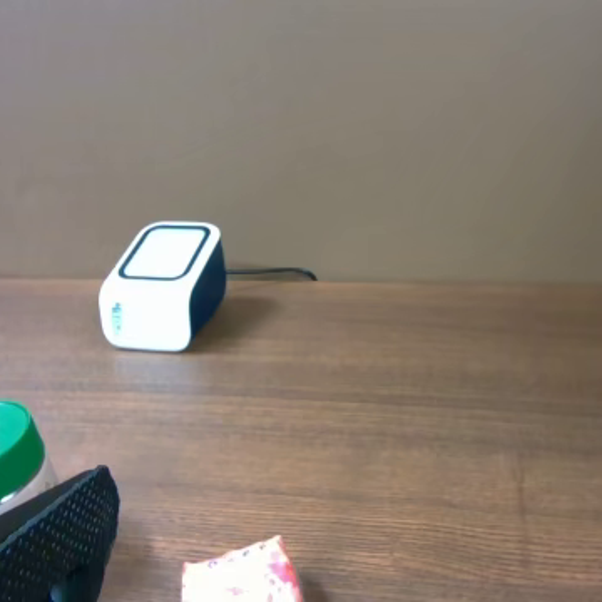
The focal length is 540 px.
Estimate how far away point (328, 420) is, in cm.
40.9
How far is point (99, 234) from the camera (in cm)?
64.0
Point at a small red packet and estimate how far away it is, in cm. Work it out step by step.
Location: (251, 576)
Edge pixels: (184, 569), (293, 569)
Apparent size = 293 - 184 = 109 px
Actual size ≈ 5.2 cm
Distance = focal length × actual size / apparent size = 540 × 5.2 / 109 = 25.8 cm
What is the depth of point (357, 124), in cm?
55.8
